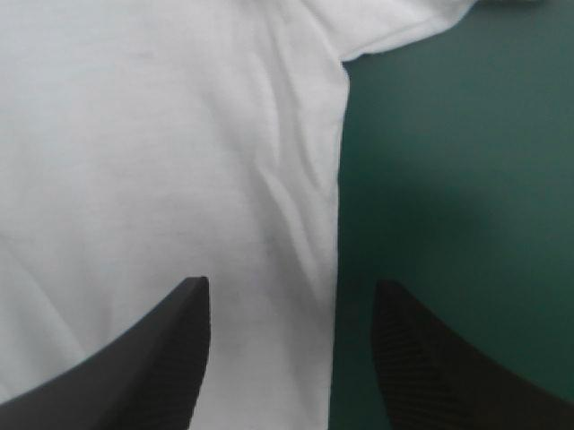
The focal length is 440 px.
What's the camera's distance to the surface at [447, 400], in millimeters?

I'd say 72 mm.

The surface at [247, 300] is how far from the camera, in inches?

Maybe 5.5 in.

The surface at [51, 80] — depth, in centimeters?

Looks like 13.3 cm.

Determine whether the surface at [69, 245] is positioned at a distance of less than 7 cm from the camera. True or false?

false

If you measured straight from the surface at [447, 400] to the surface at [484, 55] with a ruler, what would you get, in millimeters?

Best guess: 92 mm.

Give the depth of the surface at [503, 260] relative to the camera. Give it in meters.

Around 0.135 m.

